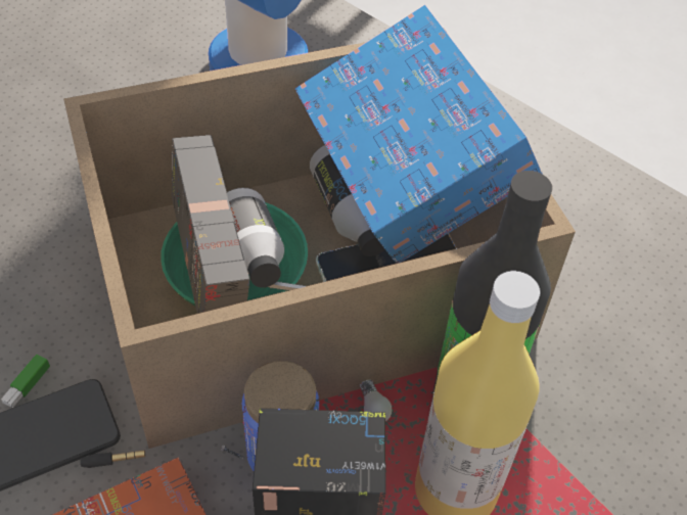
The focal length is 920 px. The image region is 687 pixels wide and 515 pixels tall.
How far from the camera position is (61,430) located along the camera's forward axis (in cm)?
85.1

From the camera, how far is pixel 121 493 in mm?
798

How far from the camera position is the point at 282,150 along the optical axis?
1.028 m

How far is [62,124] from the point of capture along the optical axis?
1.114 metres

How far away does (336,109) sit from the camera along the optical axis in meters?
0.902

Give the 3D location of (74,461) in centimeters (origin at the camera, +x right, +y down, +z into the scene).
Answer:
(-24.4, 18.5, 83.9)

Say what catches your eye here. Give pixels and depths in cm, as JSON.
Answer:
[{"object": "phone", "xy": [25, 442], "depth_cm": 84.2}, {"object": "bulb", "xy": [374, 400], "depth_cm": 86.2}, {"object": "box", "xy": [415, 134], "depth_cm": 84.3}, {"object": "bottle", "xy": [257, 236], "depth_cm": 89.7}]

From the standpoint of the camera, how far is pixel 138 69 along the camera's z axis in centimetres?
118.1

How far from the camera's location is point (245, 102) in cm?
95.6

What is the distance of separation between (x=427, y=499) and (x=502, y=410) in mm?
178

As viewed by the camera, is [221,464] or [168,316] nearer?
[221,464]

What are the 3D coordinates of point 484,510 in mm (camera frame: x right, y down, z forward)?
(122, 219, 797)

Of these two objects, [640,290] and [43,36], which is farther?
[43,36]

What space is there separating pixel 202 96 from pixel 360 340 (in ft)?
0.991

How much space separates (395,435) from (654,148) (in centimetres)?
185.3

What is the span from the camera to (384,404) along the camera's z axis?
86.0 cm

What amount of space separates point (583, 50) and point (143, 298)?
6.907 ft

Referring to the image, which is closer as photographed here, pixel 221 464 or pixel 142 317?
pixel 221 464
